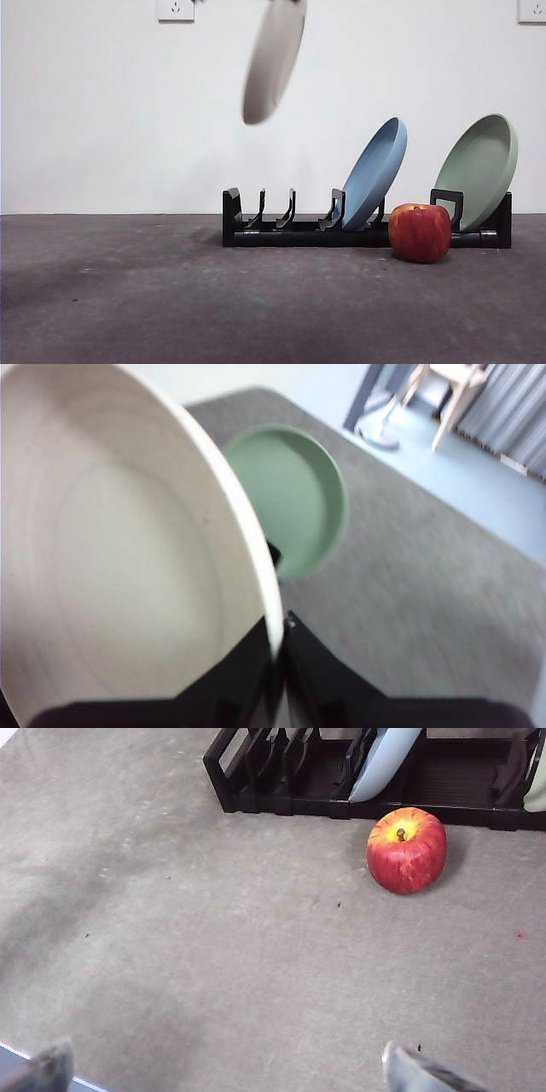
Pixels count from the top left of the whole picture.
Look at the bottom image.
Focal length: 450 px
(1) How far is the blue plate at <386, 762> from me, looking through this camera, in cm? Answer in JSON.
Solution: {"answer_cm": 39.7}
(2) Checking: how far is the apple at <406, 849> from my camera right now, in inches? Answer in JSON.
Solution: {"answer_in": 15.4}
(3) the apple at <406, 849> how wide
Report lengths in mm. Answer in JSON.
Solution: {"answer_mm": 71}
